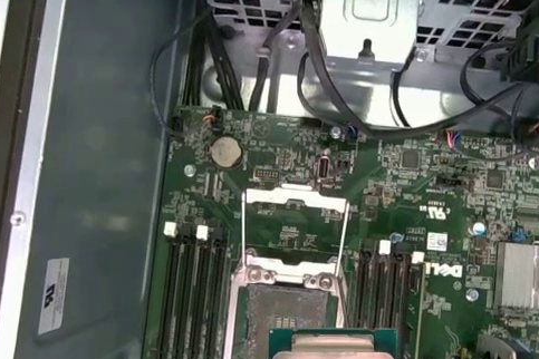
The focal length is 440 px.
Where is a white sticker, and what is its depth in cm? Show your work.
Location: (57, 267)
Endpoints: (49, 331), (58, 258)
Size in pixels = √((58 − 49)² + (331 − 258)²) = 74 px
True size ≈ 3.0 cm
Distance = focal length × true size / size in pixels = 440 × 3.0 / 74 = 17.8 cm
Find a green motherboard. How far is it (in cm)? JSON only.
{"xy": [432, 233], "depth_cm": 29.4}
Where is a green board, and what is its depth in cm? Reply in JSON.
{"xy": [419, 196], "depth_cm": 29.6}
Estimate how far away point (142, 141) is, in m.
0.26
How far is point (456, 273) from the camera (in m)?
0.29
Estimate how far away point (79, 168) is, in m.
0.19
